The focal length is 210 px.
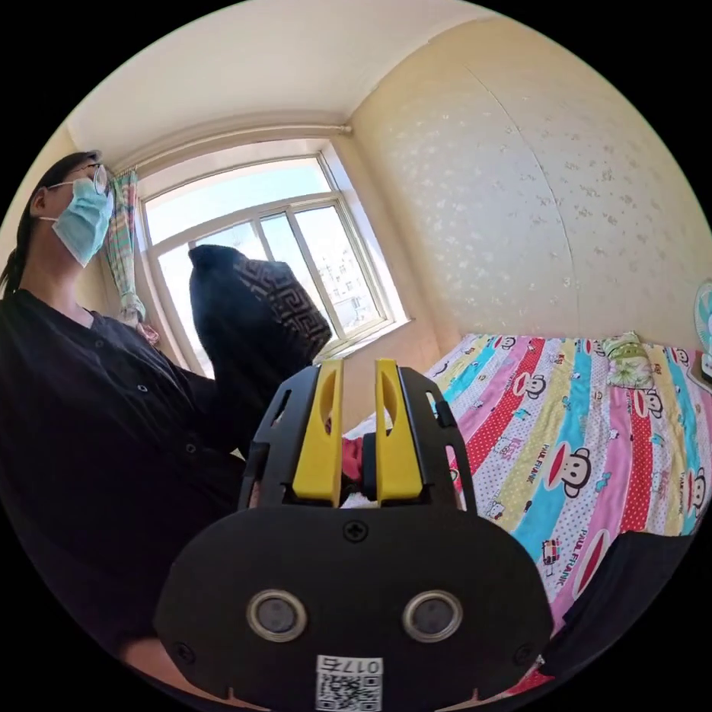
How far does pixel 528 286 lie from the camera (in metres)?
1.28

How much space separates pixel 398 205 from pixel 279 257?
136.8 cm

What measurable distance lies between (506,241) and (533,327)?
70.9cm

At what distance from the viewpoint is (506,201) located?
3.626 ft

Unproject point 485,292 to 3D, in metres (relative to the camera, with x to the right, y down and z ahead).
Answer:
(1.140, -0.570, 1.643)

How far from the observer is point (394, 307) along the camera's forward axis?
2.24m

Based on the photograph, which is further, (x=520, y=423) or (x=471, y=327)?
(x=471, y=327)

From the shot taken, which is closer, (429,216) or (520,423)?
(520,423)

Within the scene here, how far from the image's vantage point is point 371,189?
1.99 m

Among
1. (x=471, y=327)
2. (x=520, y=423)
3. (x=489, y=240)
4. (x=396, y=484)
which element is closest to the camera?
(x=396, y=484)

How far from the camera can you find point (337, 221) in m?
2.13

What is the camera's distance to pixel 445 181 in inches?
55.86

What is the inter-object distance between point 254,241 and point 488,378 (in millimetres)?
2237

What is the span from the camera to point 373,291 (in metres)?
2.29

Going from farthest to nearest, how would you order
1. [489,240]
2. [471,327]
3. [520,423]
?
[471,327]
[489,240]
[520,423]

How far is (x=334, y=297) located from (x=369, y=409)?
1151 millimetres

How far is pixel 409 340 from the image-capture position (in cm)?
215.5

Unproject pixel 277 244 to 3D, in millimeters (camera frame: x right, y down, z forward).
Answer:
(-751, -1080, 1830)

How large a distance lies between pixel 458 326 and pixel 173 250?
9.343 feet

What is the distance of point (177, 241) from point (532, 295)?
3011 mm

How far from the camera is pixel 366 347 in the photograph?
1.94 m

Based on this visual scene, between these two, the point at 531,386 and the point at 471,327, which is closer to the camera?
the point at 531,386

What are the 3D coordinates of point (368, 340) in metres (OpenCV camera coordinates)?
(0.114, -0.144, 1.991)
